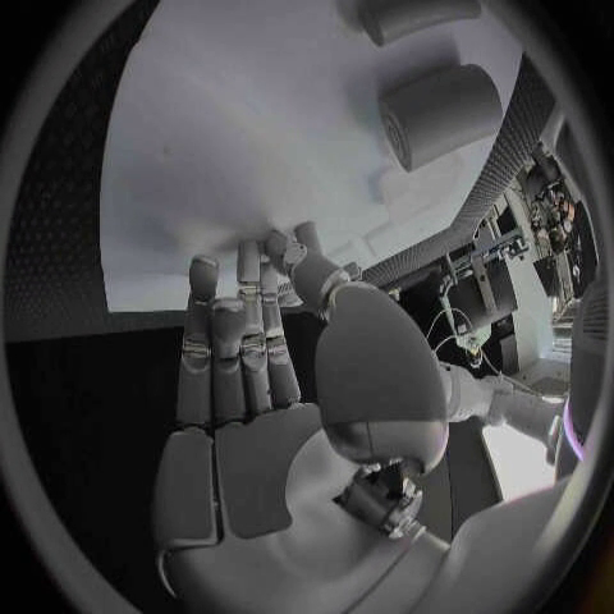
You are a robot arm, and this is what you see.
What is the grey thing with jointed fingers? It is a robot hand.
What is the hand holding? The hand doesn't appear to be holding anything.
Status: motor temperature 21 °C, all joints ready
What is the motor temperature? 21 °C
Tell me the distance between the camera and the surface at column 257, row 150. (in centimeters) ~6.2 cm
Let me know the depth of the spot @ column 256, row 154. (in centimeters) ~6.4 cm
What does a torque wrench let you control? How tightly a fastener is turned
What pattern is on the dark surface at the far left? Dotted
